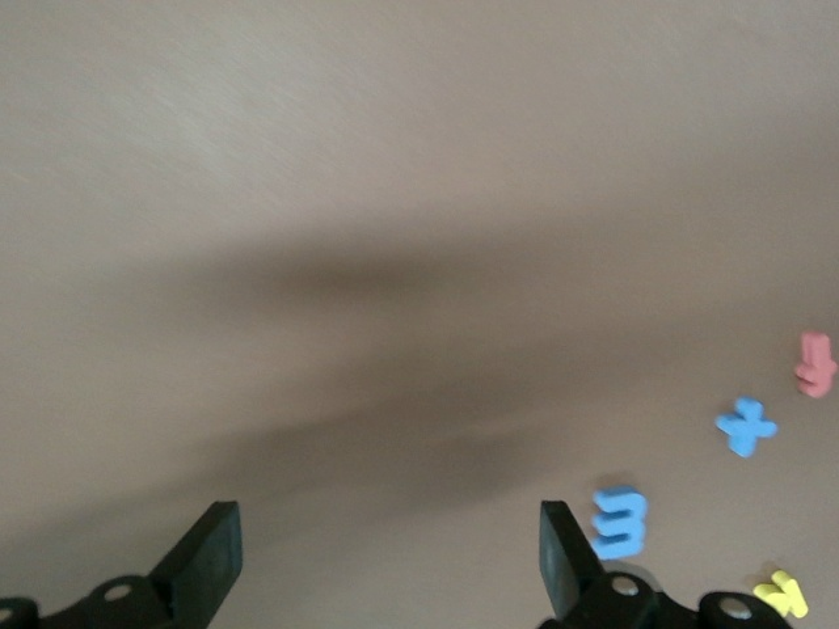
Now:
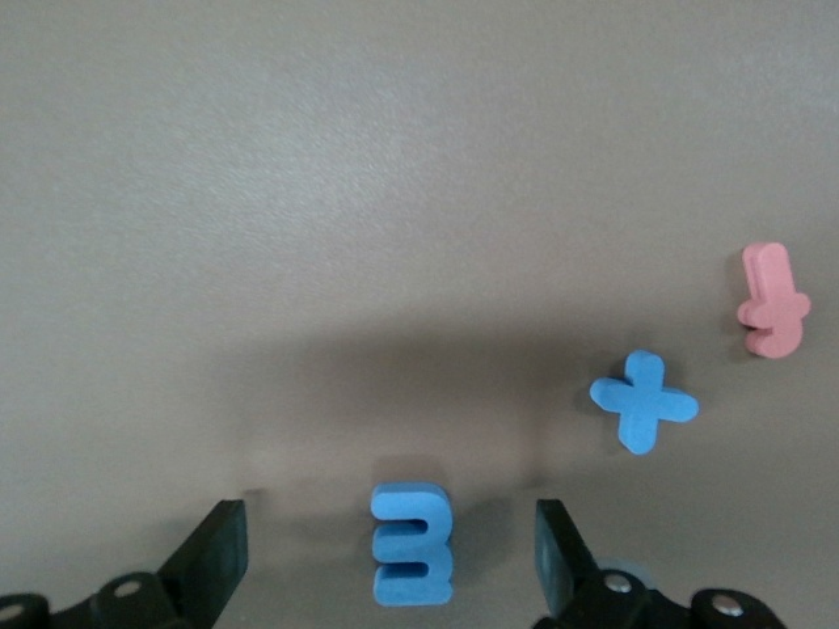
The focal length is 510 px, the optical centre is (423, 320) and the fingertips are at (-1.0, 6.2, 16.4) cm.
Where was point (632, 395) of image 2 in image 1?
[744, 424]
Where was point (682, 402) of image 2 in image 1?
[769, 426]
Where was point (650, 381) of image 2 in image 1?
[754, 417]
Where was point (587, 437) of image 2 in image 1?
[711, 446]
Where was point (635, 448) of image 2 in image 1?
[742, 453]
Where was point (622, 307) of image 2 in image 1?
[736, 371]
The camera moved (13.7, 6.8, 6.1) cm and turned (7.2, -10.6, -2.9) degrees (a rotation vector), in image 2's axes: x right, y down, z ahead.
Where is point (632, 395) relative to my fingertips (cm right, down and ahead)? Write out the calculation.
Match in image 1: (744, 424)
Lens distortion: small
Without the rotation = (744, 424) rotated by (-7.2, 10.6, 2.9) degrees = (904, 538)
Disparity in x = 904 − 632 = 272 px
Pixels from centre = 904 − 423 = 481 px
Depth = (focal length × move right − pixels from centre × move ahead) ÷ disparity = (510 × 13.7 − 481 × 6.1) ÷ 272 = (6987 − 2934.1) ÷ 272 = 4052.9 ÷ 272 = 14.9 cm
Right of the camera = (x − centre x) × depth ÷ focal length = (632 − 423) × 14.9 ÷ 510 = 6.1 cm
Down from the camera = (y − centre y) × depth ÷ focal length = (395 − 320) × 14.9 ÷ 510 = 2.2 cm
Offset = (right, down, depth) − fingertips = (6.1, 2.2, 14.9) − (-1.0, 6.2, 16.4) = (7.1, -4.0, -1.5) cm
If I closed now, would that point be between the fingertips? no
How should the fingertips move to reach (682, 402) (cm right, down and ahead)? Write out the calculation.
Match in image 1: (769, 426)
Lens distortion: small
Without the rotation = (769, 426) rotated by (-7.2, 10.6, 2.9) degrees = (939, 544)
Disparity in x = 939 − 682 = 257 px
Pixels from centre = 939 − 423 = 516 px
Depth = (focal length × move right − pixels from centre × move ahead) ÷ disparity = (510 × 13.7 − 516 × 6.1) ÷ 257 = (6987 − 3147.6) ÷ 257 = 3839.4 ÷ 257 = 14.9 cm
Right of the camera = (x − centre x) × depth ÷ focal length = (682 − 423) × 14.9 ÷ 510 = 7.6 cm
Down from the camera = (y − centre y) × depth ÷ focal length = (402 − 320) × 14.9 ÷ 510 = 2.4 cm
Offset = (right, down, depth) − fingertips = (7.6, 2.4, 14.9) − (-1.0, 6.2, 16.4) = (8.6, -3.8, -1.5) cm
If I closed now, would that point be between the fingertips? no
